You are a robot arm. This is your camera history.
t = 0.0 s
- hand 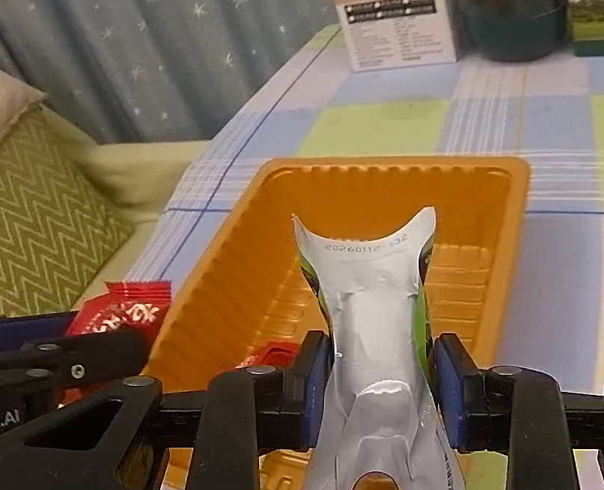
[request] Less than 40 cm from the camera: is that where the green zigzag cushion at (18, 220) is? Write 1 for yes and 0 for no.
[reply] 0
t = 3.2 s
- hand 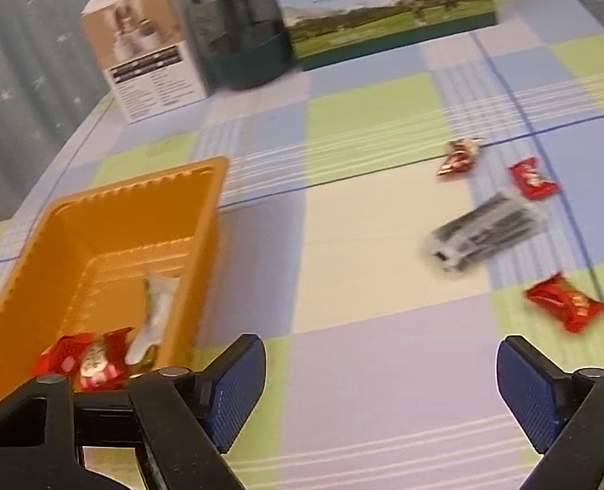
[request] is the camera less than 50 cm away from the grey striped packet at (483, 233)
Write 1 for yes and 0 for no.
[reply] 1
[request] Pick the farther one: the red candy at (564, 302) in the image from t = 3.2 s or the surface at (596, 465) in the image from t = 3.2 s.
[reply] The more distant is the red candy at (564, 302) in the image from t = 3.2 s.
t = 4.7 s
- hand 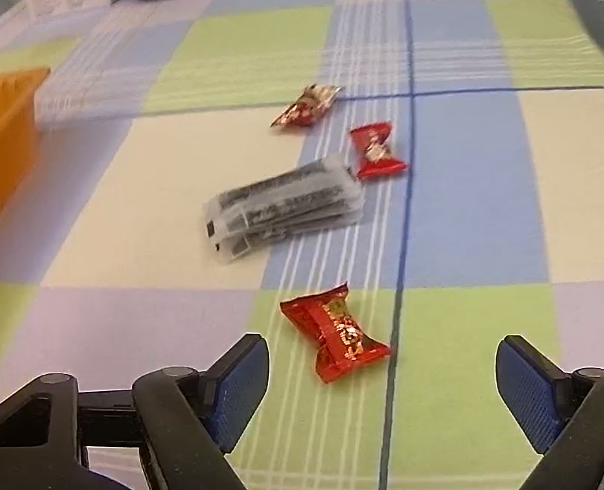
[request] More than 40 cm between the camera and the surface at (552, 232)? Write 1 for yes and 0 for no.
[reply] 0
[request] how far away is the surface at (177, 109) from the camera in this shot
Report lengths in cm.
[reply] I'd estimate 42.8 cm.
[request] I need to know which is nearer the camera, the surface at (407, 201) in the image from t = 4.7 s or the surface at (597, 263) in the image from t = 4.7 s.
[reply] The closer one is the surface at (597, 263) in the image from t = 4.7 s.
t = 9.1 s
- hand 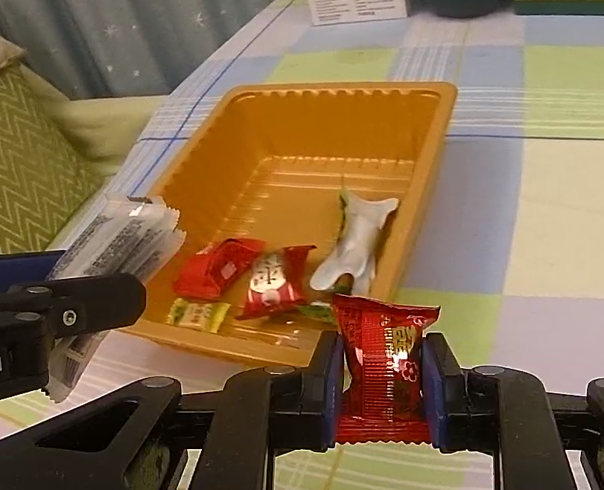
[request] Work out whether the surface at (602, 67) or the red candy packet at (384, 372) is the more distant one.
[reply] The surface at (602, 67) is deeper.
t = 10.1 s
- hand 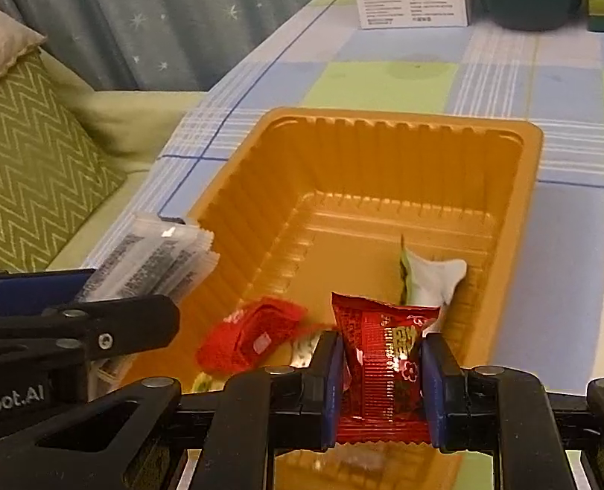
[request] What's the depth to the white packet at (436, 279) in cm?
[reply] The white packet at (436, 279) sits about 33.1 cm away.
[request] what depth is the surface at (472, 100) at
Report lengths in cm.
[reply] Estimated at 48.7 cm.
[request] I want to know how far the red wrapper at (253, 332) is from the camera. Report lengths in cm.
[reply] It's 34.3 cm away.
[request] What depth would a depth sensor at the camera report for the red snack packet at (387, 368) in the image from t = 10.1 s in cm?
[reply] The red snack packet at (387, 368) in the image from t = 10.1 s sits about 13.7 cm away.
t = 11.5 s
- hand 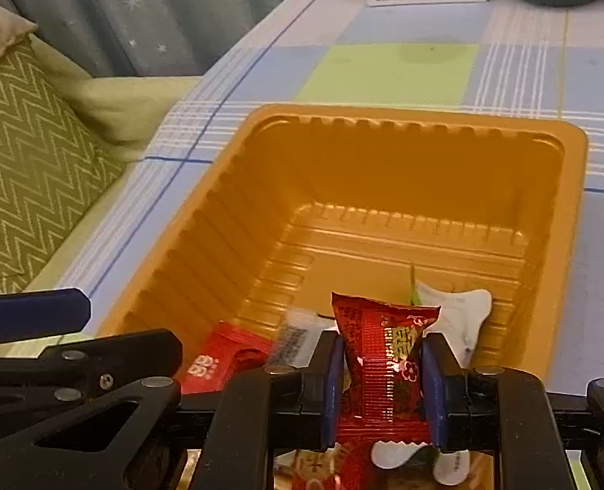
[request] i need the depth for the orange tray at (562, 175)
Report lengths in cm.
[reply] About 25.2 cm.
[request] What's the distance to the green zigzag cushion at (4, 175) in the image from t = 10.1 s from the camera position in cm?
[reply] Maybe 98.7 cm.
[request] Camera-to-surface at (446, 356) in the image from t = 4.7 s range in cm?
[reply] Close to 24.3 cm.
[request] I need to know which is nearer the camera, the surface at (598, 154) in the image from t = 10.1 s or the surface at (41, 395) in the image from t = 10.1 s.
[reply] The surface at (41, 395) in the image from t = 10.1 s.
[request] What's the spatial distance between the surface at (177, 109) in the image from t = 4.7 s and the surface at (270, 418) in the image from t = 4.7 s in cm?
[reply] Straight line: 27.6 cm.
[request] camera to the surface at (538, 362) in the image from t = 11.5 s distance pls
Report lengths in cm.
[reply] That's 19.6 cm.
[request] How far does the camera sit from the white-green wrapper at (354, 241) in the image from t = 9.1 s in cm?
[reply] Its depth is about 38.2 cm.
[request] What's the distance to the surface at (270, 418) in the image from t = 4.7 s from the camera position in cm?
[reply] Somewhere near 23.9 cm.
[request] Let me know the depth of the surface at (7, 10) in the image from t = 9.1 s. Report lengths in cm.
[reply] The depth is 120.3 cm.
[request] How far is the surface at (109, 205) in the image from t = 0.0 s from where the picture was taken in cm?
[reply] Maybe 125.5 cm.
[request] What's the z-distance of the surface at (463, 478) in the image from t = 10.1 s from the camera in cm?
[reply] Estimated at 26.4 cm.
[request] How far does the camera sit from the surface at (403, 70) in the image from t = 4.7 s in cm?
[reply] Close to 41.0 cm.
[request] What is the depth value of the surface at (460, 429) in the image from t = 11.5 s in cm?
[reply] Maybe 9.4 cm.
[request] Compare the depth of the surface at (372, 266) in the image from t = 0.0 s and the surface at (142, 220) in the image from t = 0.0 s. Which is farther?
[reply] The surface at (142, 220) in the image from t = 0.0 s is the more distant one.
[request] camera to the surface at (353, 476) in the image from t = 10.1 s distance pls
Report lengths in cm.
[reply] Looks like 27.7 cm.
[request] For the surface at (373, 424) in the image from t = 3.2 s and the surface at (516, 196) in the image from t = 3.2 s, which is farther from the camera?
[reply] I think the surface at (516, 196) in the image from t = 3.2 s.
